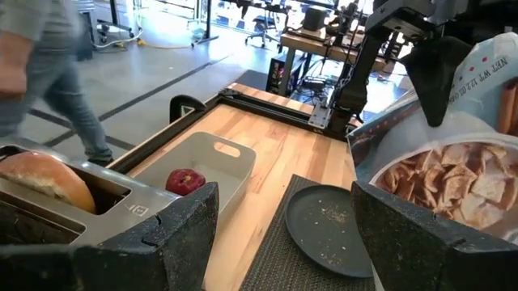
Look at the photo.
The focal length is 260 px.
Operator: Point to a bagel.
Robot: (44, 179)
Operator: Point to the red apple, then give the depth in millimeters.
Robot: (184, 179), 408 mm
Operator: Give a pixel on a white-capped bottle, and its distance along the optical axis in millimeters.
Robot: White-capped bottle not found.
